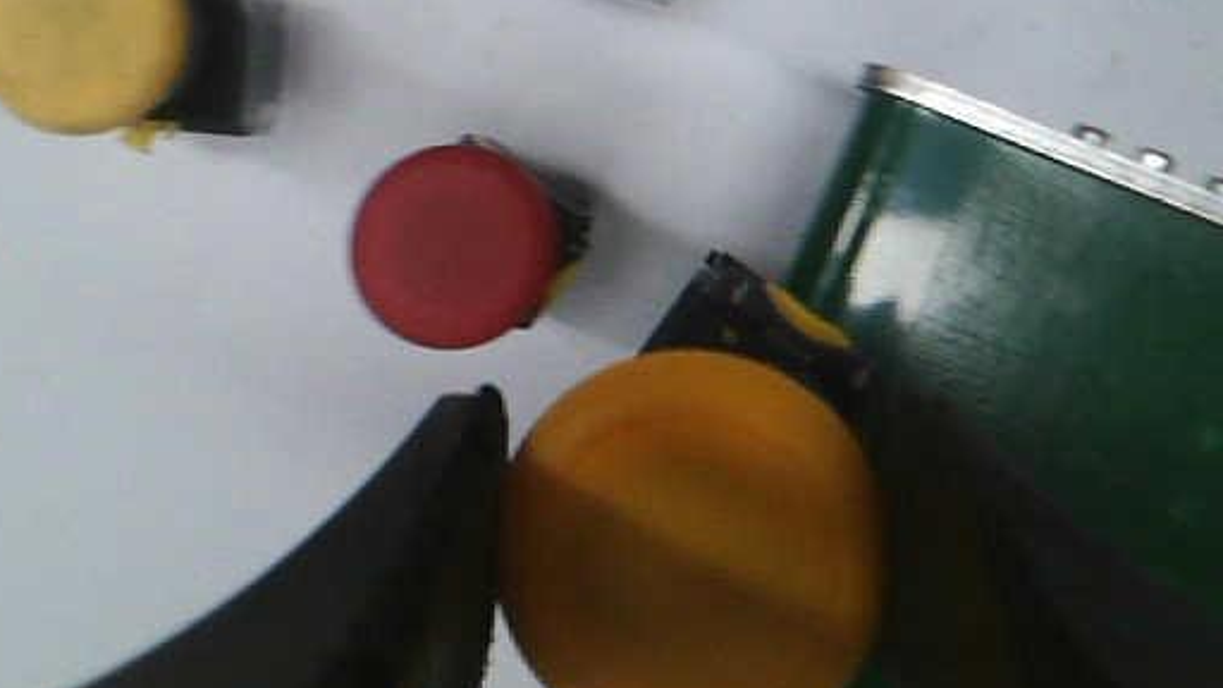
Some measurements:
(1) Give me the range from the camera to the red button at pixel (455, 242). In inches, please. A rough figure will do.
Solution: 9 in
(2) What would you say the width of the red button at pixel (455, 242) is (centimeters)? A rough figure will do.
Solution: 4 cm
